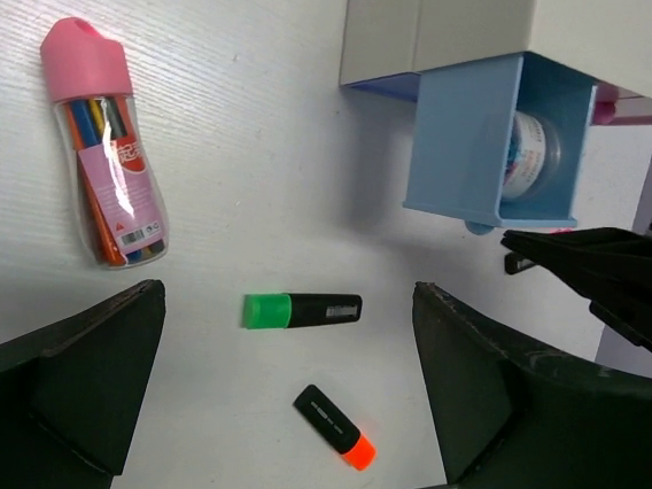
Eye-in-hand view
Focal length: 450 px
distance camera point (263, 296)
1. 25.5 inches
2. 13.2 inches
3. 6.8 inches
2
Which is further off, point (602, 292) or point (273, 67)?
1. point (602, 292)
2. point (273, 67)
2
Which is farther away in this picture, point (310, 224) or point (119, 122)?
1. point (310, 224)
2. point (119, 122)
1
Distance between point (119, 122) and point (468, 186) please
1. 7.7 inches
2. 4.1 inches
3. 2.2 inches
1
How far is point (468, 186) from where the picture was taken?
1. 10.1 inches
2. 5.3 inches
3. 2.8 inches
1
